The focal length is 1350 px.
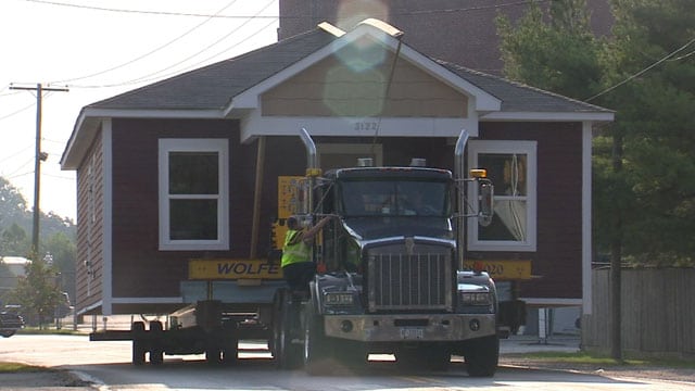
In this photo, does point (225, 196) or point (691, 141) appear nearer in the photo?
point (225, 196)

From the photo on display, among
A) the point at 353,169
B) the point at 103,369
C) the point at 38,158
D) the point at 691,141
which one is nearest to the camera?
the point at 353,169

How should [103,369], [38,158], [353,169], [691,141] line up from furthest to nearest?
[38,158]
[691,141]
[103,369]
[353,169]

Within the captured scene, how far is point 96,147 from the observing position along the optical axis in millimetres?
26000

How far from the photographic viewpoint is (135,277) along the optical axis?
23531 mm

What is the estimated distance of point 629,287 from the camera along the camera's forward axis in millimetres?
33156

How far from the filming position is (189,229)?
2395cm

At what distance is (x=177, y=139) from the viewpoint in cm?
2381

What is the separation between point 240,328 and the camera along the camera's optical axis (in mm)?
22594

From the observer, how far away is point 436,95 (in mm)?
23281

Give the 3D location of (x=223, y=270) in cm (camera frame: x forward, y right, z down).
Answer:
(2150, -199, 121)

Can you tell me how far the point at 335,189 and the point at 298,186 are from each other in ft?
1.84

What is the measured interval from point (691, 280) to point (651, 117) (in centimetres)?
401

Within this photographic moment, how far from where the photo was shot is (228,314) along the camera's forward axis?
76.8ft

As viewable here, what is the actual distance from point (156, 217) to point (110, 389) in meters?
8.00

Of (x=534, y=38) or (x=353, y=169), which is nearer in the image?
(x=353, y=169)

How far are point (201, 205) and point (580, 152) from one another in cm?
711

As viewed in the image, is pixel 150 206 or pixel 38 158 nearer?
pixel 150 206

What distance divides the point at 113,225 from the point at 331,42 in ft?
16.4

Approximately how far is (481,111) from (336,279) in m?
6.48

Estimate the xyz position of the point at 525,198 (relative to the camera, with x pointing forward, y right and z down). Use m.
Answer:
(24.84, 3.28, 0.05)

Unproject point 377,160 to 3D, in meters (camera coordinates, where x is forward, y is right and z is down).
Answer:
(24.95, 0.55, -0.65)

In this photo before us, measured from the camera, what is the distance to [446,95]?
23312 mm
